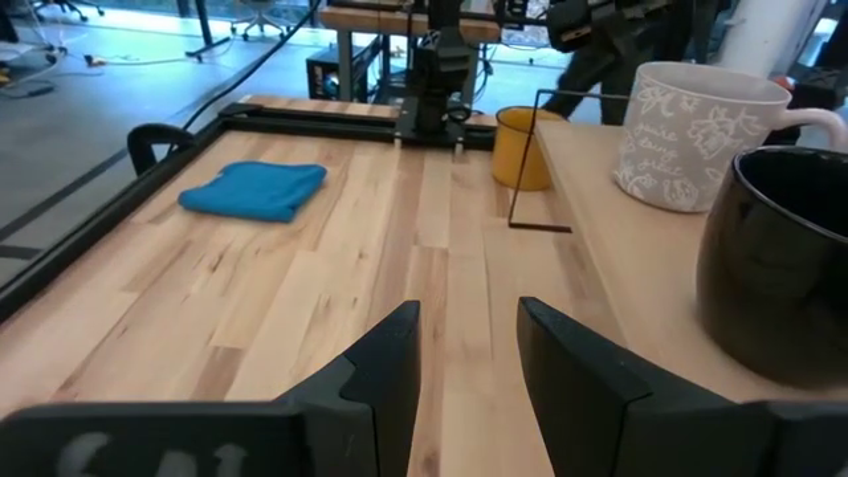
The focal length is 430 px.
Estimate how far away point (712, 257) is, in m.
0.218
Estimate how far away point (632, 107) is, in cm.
33.9
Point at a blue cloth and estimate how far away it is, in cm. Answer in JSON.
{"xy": [257, 191], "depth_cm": 57.5}
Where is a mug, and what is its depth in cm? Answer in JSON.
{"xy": [773, 259], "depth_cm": 18.5}
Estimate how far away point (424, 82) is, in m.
0.721
